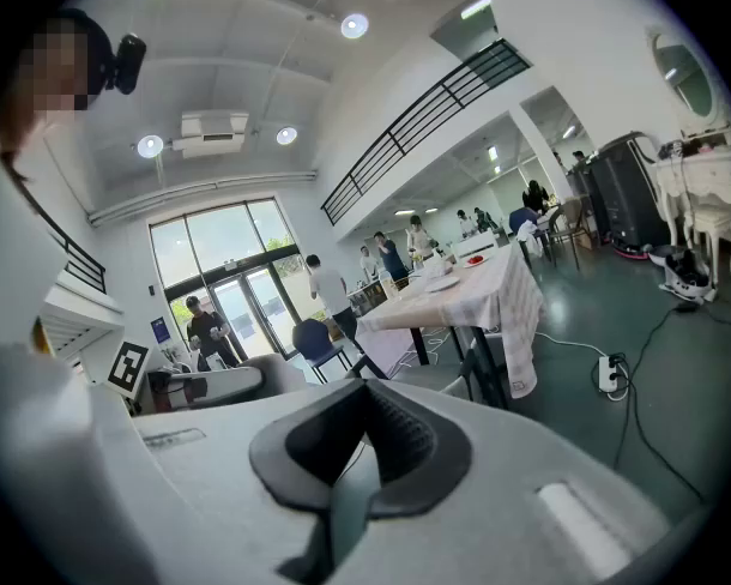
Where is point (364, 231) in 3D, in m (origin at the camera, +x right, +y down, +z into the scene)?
(-0.021, -2.041, 5.905)

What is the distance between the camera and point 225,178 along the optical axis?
320.8 centimetres

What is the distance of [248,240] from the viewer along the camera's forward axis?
4042mm

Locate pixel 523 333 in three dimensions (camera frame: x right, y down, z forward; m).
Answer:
(0.480, 0.129, 0.443)

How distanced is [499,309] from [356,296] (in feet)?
11.66

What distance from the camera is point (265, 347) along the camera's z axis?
12.481 feet

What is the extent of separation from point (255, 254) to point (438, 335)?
4.40 metres

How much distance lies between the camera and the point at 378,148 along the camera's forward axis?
138.50 inches

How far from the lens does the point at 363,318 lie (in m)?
0.95

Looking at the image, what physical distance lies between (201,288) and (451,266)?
15.210 ft

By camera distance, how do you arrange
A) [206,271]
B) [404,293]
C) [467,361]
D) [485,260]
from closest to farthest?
[467,361] → [485,260] → [404,293] → [206,271]

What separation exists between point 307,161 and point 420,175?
3623 millimetres

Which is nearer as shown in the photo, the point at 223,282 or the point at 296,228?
the point at 223,282

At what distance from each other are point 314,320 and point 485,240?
6.188 ft

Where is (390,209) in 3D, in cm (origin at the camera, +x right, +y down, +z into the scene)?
(69.8, -236.9, 483.2)

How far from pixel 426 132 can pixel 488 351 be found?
4076mm

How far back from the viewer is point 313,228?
192.67 inches

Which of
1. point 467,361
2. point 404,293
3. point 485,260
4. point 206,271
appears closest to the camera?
point 467,361

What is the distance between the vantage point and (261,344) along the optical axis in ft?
12.37

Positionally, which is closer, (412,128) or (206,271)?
(412,128)

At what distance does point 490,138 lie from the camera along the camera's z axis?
248.0 centimetres

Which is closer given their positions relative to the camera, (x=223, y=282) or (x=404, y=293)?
(x=404, y=293)

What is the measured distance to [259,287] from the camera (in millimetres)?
4034
